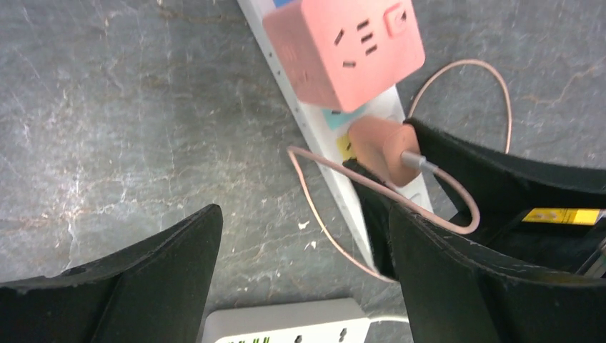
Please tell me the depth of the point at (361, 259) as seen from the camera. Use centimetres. 32.3 centimetres
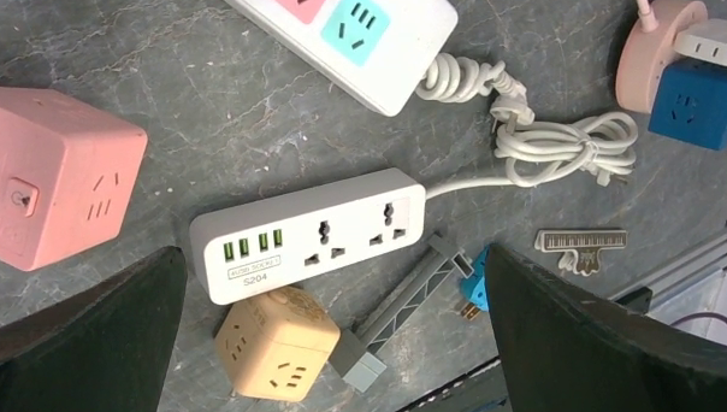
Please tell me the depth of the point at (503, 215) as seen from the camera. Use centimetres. 47.5 centimetres
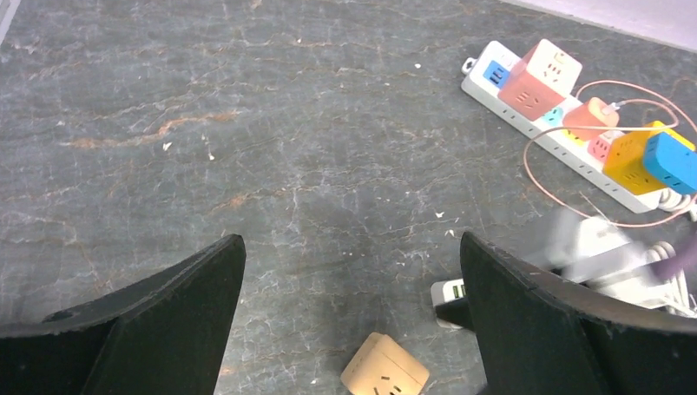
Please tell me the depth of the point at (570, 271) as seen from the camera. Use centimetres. 16.2 centimetres
